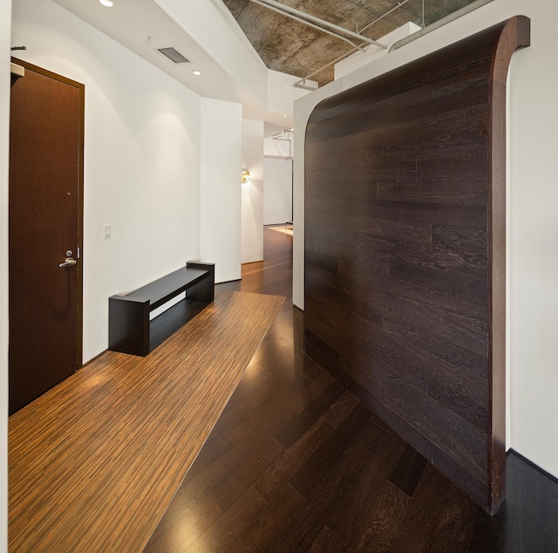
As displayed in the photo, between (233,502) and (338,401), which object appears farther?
(338,401)

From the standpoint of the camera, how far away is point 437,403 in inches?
75.4

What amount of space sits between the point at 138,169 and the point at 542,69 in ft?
11.8

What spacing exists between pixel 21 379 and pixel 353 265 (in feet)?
8.05

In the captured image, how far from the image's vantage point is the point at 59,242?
2824 mm

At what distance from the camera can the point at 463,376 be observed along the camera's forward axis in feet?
5.74

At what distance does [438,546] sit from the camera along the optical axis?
1.46 metres

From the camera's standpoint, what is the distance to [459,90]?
171cm

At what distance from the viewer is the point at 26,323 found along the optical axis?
2559mm

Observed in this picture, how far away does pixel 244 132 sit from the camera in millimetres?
7410

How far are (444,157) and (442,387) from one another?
1.18m

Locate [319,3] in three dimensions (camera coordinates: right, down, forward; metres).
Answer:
(0.50, -3.37, 4.45)

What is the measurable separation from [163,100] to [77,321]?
9.52 ft

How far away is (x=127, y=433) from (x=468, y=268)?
218 cm

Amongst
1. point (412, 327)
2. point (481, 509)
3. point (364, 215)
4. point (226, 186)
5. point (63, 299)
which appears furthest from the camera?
point (226, 186)

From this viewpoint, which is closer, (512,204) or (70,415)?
(512,204)

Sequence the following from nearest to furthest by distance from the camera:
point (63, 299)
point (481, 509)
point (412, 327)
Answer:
point (481, 509)
point (412, 327)
point (63, 299)

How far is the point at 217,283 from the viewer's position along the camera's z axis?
6.29 meters

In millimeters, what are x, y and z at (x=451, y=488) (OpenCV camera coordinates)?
(848, 1046, 1777)

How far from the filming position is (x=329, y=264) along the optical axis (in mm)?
2889

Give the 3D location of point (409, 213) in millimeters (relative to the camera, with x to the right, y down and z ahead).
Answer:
(735, -357, 2035)

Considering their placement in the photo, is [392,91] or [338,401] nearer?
[392,91]

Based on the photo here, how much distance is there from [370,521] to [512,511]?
2.14 ft
